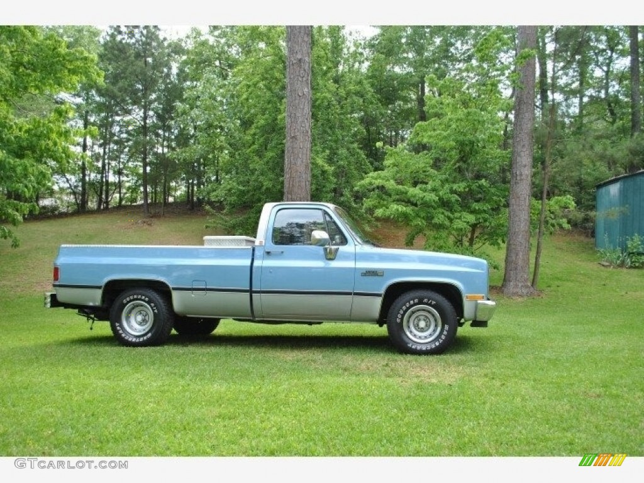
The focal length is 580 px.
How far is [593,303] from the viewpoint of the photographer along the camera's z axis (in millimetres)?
14859

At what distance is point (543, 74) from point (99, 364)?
28536mm

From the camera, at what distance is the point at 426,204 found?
52.0 ft

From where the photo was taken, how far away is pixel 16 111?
22.1 metres

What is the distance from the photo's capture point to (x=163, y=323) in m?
8.03

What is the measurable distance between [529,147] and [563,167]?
873cm

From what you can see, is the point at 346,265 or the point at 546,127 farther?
the point at 546,127

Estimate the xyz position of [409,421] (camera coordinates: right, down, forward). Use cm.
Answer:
(70, 144, 468)

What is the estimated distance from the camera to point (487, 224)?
16750 mm

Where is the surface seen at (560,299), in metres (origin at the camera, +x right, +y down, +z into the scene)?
(6.46, 1.57, 15.83)

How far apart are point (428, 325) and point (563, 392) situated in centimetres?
227

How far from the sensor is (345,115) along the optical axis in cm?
2550

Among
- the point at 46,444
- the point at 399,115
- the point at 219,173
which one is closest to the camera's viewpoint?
the point at 46,444

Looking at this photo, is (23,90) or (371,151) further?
(371,151)

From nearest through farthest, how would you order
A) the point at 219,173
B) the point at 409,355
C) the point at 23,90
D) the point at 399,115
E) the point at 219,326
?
1. the point at 409,355
2. the point at 219,326
3. the point at 23,90
4. the point at 219,173
5. the point at 399,115

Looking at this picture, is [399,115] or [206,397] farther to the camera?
[399,115]

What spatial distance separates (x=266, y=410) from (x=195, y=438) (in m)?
0.83

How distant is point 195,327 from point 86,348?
1.74 meters

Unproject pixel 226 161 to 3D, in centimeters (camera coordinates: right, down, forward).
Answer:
(-429, -359, 2617)

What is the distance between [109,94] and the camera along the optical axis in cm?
3469

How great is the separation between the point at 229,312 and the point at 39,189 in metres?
7.97

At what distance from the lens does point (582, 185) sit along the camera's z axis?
2748 cm

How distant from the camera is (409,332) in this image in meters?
7.54
